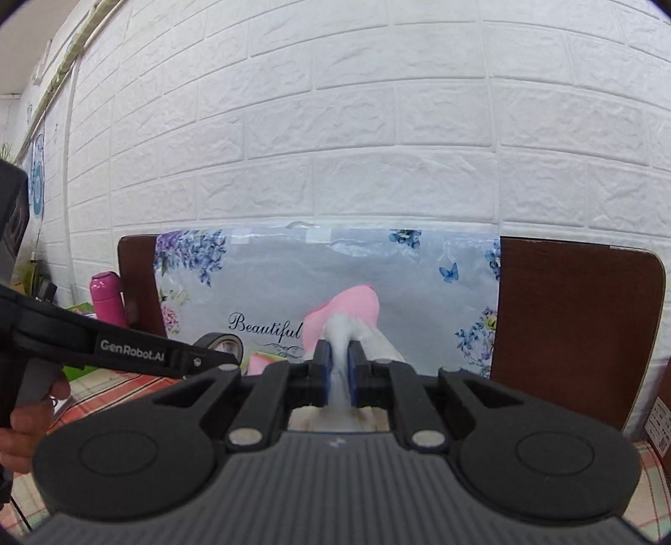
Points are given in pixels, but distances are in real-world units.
Length of the straight line joining the spot at pixel (503,115) and the spot at pixel (350,80)? A rough figure will do. approx 17 cm
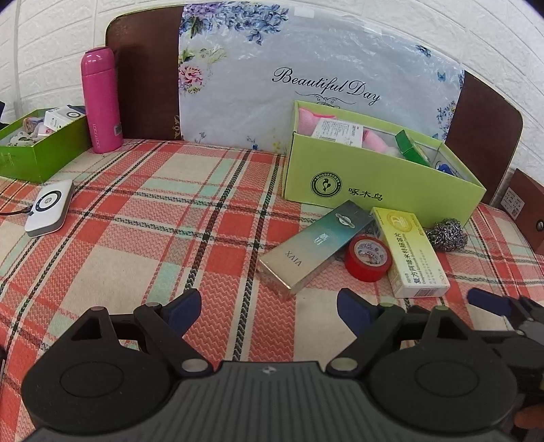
Length of the straight line joining the spot at pixel (179,92) and the spot at pixel (356,267)? A rough figure will do. approx 38 cm
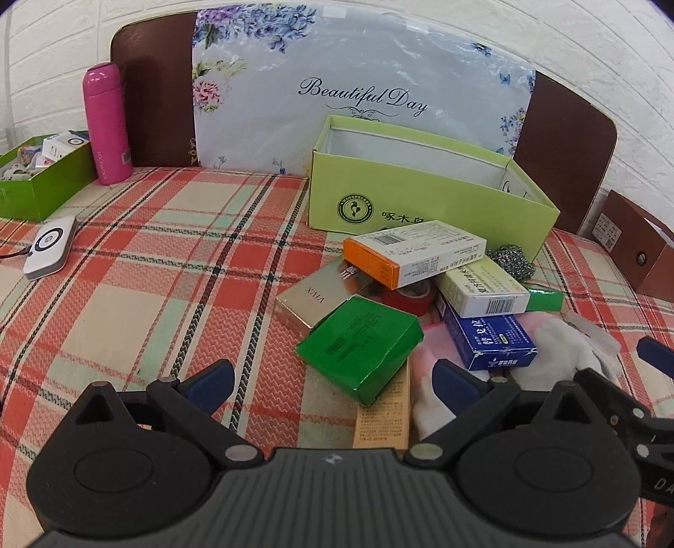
Length of the straight line joining the spot at pixel (503,389) and the spot at pixel (207,296)? A rough figure will do. approx 23 cm
